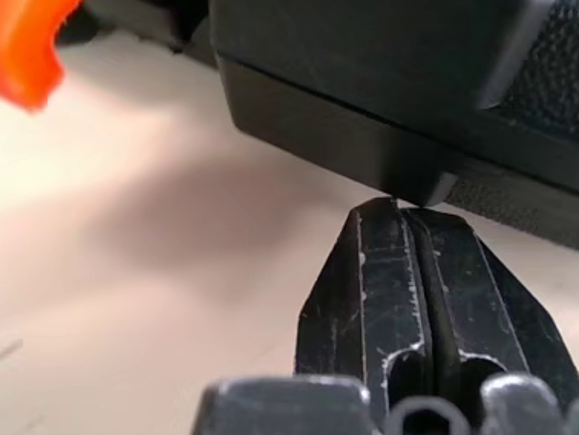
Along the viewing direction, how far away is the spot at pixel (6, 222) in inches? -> Around 4.7 inches.
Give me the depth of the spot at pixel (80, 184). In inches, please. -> The camera is 4.8 inches from the spot at pixel (80, 184).
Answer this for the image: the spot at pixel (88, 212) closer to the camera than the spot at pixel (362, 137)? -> no
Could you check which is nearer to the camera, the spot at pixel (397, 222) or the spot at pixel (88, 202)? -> I'd say the spot at pixel (397, 222).
